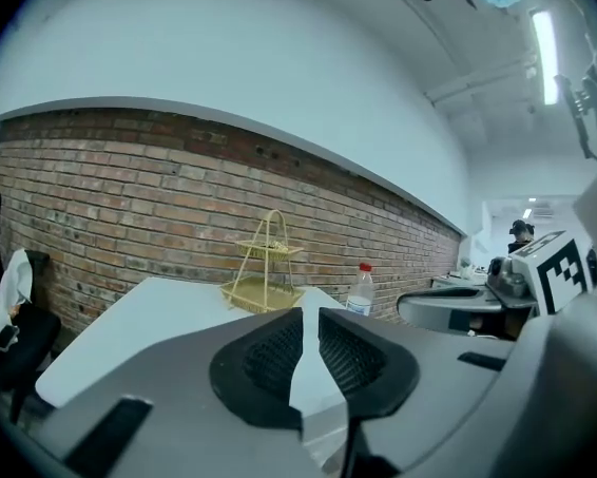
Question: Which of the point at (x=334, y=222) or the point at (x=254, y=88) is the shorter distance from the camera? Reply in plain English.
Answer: It looks like the point at (x=254, y=88) is nearer.

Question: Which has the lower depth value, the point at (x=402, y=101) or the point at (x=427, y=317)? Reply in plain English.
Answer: The point at (x=427, y=317) is nearer the lens.

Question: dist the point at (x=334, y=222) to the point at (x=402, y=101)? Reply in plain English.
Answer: Best guess: 120.1 cm.

